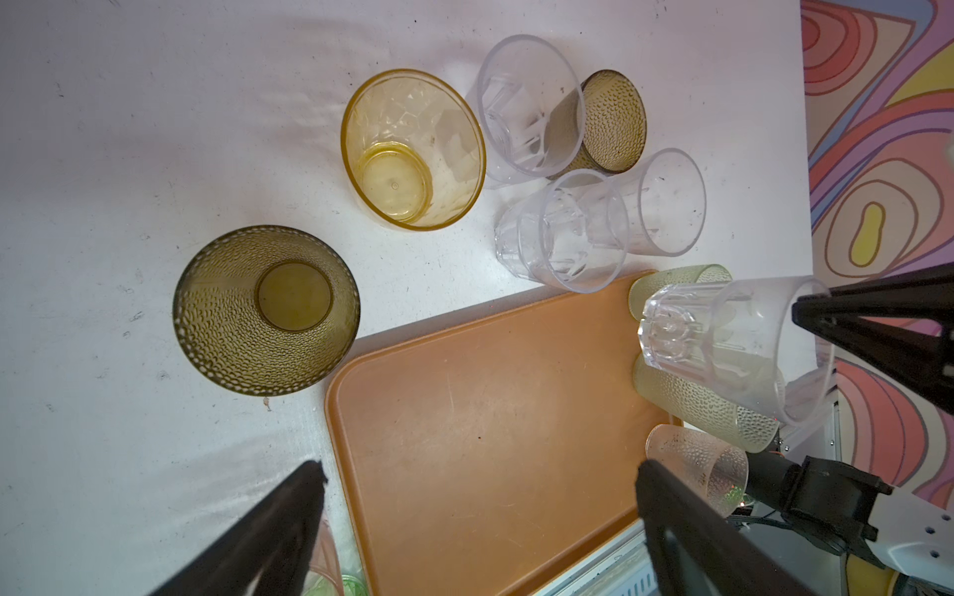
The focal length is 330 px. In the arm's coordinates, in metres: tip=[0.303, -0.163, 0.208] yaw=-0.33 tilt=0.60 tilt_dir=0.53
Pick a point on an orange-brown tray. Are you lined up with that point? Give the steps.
Orange-brown tray: pixel (492, 423)
Where the gripper would land if it went straight down: (379, 356)
Offset right in the image ≈ 0.102 m
Offset up in the image ≈ -0.071 m
Image right, in the arm's axes = (cos(yaw), sin(yaw)) = (cos(-0.33), sin(-0.33)) = (0.946, -0.324)
Image up, in the arm's axes = (-sin(yaw), cos(yaw)) = (0.324, 0.946)
Move = offset right × image right + offset up × image up = 0.102 × (0.946, -0.324) + (-0.071) × (0.324, 0.946) = (0.073, -0.100) m
Target = tip + move = (0.303, -0.163) + (0.073, -0.100) = (0.376, -0.263) m
Length of the move = √(0.073² + (-0.100)²) = 0.124 m
Lined up (within 0.02 m)? 0.124 ≥ 0.02, so no
